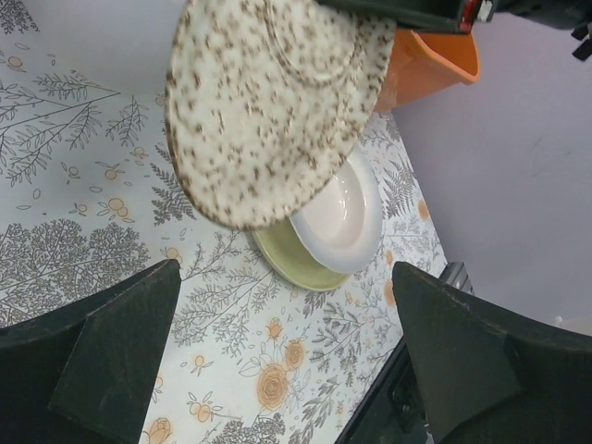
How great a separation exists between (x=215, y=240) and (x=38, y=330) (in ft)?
0.870

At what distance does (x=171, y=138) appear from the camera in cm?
13.7

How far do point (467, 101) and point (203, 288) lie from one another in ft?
1.871

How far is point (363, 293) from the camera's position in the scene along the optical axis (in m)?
0.495

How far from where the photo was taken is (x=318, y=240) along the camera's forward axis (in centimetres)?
38.6

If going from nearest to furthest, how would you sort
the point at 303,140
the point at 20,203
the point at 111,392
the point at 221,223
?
1. the point at 111,392
2. the point at 221,223
3. the point at 303,140
4. the point at 20,203

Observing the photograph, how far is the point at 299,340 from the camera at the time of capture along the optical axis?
0.392 meters

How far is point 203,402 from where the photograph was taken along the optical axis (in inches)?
11.85

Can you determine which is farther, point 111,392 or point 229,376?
point 229,376

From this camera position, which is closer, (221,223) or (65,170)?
(221,223)

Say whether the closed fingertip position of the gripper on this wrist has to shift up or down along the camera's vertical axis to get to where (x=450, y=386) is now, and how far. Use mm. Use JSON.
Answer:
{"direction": "down", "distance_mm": 25}

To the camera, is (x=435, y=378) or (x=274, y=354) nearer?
(x=435, y=378)

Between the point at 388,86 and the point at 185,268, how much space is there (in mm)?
337

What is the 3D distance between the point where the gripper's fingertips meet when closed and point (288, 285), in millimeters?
252

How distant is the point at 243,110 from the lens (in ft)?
0.523

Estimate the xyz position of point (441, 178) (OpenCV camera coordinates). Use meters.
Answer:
(0.301, -0.091, 0.712)

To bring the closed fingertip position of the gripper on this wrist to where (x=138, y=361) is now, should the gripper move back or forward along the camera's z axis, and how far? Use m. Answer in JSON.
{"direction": "back", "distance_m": 0.039}

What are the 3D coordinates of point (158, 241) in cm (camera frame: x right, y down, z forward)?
(-10.8, 1.4, 30.1)

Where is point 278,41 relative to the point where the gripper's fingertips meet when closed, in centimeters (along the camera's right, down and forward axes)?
(-0.3, -10.3, 1.7)

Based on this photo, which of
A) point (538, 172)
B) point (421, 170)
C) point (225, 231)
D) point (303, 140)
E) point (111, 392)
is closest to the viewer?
point (111, 392)

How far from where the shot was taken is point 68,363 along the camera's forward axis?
76 mm

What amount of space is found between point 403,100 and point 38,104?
0.451m

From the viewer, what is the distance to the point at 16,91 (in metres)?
0.249

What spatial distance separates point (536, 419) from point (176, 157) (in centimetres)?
13.0

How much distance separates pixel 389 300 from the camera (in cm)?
53.9

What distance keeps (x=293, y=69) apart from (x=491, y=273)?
0.718 meters

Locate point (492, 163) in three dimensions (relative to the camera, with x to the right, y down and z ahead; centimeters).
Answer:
(36.8, -11.2, 64.9)
